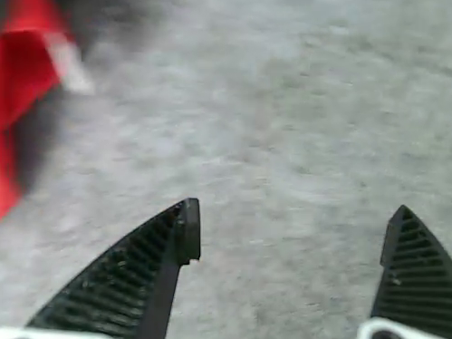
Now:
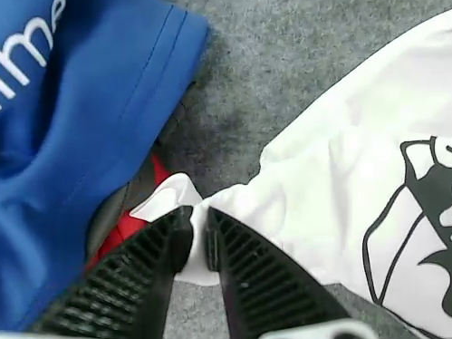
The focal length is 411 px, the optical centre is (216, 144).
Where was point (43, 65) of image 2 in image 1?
out of view
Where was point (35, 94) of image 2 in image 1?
out of view
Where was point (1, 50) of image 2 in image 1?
out of view
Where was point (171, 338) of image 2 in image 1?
[36, 270]
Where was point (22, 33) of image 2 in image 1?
out of view
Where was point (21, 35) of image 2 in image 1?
out of view
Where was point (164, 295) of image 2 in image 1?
on the gripper
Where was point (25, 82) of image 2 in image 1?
out of view
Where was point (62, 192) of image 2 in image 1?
out of view
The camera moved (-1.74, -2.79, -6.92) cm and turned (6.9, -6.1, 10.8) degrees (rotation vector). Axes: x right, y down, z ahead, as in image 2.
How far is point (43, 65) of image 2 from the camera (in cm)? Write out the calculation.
In image 1: out of view, so can't triangulate
Depth by eye ~ 13.7 cm
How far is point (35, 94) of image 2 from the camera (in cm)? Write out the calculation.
In image 1: out of view, so can't triangulate
Depth by eye ~ 13.7 cm
